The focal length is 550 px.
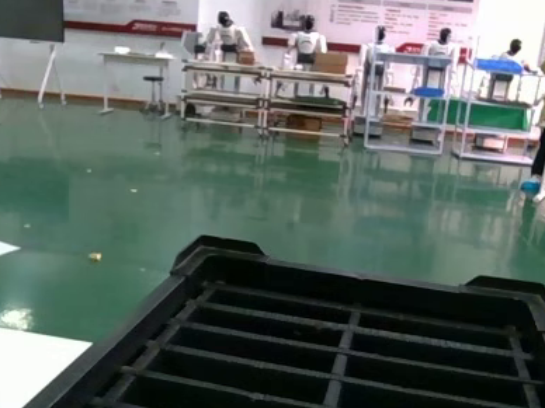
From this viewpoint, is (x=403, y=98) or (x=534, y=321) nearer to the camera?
(x=534, y=321)

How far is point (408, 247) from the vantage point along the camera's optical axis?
3.263 meters

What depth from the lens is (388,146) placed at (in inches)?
243.07

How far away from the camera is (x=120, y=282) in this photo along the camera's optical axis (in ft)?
8.433

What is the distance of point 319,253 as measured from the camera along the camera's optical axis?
3046 mm

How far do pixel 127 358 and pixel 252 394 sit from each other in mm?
99

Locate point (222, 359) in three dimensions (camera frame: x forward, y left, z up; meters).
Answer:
(0.418, 0.038, -0.119)

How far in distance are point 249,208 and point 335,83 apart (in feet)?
9.593

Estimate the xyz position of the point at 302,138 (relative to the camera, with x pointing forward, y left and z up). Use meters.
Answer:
(6.527, -0.361, 0.774)

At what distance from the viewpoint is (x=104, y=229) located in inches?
127.17

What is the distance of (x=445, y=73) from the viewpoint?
19.797 ft

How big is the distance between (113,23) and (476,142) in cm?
459.8

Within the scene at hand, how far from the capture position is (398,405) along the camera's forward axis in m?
0.387

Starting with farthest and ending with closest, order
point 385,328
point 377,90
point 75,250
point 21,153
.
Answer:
point 377,90
point 21,153
point 75,250
point 385,328

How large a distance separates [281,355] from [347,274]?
0.118 meters

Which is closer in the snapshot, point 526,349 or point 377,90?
point 526,349

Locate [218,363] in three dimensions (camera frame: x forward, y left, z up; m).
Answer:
(0.417, 0.041, -0.122)

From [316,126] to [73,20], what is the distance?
3.288m

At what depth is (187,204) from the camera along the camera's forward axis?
3761mm

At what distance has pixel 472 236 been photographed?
3575 mm

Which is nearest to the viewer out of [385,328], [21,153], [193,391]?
[193,391]

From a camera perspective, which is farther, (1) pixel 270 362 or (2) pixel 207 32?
(2) pixel 207 32

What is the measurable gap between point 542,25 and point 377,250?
445.2cm
